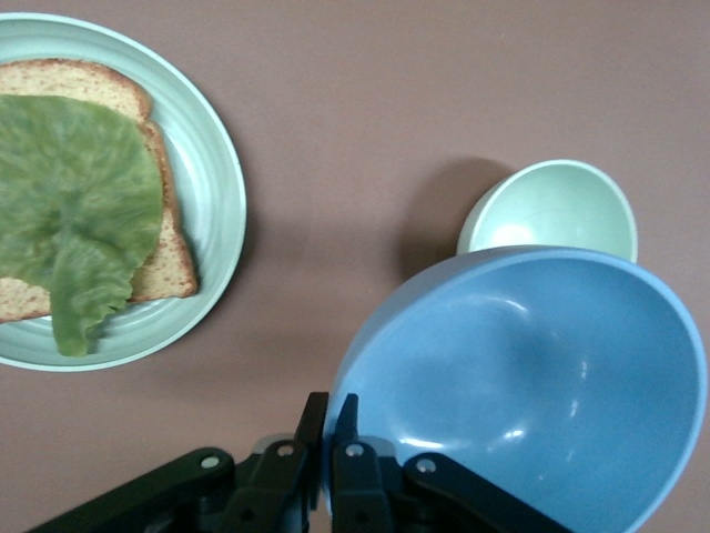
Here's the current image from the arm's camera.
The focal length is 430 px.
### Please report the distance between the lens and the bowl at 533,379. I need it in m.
~0.185 m

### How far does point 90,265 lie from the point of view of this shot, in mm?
~236 mm

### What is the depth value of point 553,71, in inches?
~13.0 in

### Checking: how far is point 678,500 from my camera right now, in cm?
~43.7 cm

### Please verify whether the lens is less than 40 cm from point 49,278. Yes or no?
Yes

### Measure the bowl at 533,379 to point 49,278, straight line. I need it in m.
~0.264 m

